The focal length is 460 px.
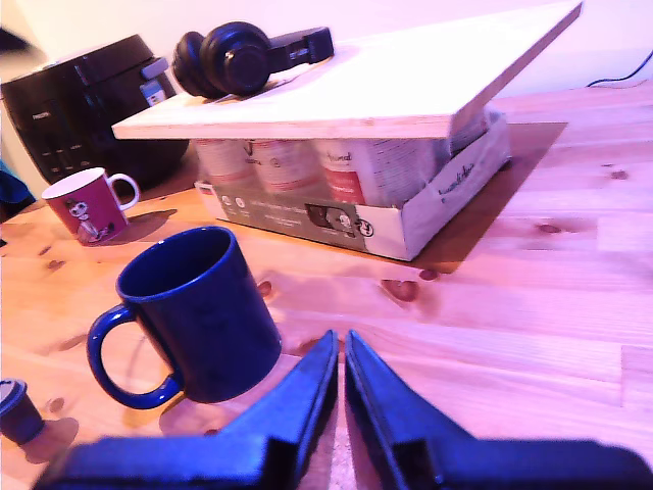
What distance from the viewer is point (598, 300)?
12.59 inches

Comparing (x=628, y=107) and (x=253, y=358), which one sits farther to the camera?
(x=628, y=107)

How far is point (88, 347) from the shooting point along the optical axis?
30.7 cm

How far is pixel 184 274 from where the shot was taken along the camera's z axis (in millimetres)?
357

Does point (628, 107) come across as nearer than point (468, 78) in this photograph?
No

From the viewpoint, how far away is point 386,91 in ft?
1.219

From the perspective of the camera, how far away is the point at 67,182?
0.665 meters

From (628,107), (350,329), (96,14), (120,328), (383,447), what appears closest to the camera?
(383,447)

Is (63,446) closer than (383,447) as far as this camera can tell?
No

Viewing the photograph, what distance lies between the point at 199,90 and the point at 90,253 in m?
0.280

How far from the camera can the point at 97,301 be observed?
0.515 metres

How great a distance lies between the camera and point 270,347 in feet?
1.149

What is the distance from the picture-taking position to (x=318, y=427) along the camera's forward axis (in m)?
0.091

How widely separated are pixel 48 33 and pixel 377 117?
1.079 m

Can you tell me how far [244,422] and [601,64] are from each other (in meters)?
0.725

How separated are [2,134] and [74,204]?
0.606 metres

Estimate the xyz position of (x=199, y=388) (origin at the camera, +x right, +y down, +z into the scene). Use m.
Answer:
(-0.095, 0.103, 0.333)

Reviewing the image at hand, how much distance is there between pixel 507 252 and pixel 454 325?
3.69 inches

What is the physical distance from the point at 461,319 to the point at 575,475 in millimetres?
297

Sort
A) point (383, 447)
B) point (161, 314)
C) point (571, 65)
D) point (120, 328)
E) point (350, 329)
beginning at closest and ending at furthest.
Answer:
point (383, 447), point (161, 314), point (350, 329), point (120, 328), point (571, 65)

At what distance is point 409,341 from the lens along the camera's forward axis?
335mm

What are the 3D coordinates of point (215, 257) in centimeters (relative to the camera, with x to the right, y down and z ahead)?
(-8.9, 1.0, 35.3)

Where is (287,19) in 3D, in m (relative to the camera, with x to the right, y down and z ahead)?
(-0.077, -0.384, 0.795)
